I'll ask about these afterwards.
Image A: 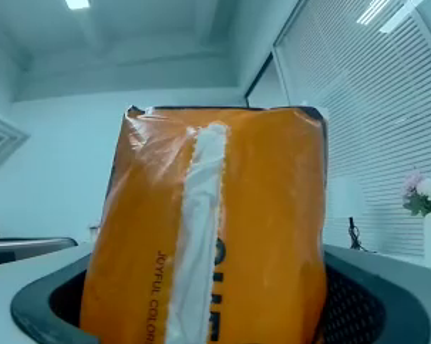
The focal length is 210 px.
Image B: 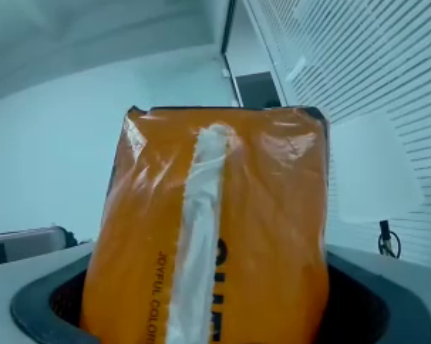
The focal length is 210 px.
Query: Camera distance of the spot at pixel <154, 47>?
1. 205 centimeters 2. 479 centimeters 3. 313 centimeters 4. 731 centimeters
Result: 1. 205 centimeters
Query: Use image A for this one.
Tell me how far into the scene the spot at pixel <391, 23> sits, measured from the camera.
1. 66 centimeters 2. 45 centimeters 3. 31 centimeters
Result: 1. 66 centimeters
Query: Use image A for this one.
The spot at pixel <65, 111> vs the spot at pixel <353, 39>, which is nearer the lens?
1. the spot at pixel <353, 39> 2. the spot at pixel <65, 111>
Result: 1. the spot at pixel <353, 39>
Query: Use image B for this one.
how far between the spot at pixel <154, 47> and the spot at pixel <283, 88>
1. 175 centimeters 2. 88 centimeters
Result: 1. 175 centimeters
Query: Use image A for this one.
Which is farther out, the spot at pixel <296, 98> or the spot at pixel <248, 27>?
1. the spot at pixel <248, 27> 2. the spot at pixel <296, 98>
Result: 1. the spot at pixel <248, 27>
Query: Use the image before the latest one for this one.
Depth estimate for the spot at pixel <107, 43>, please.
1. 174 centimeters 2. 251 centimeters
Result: 2. 251 centimeters
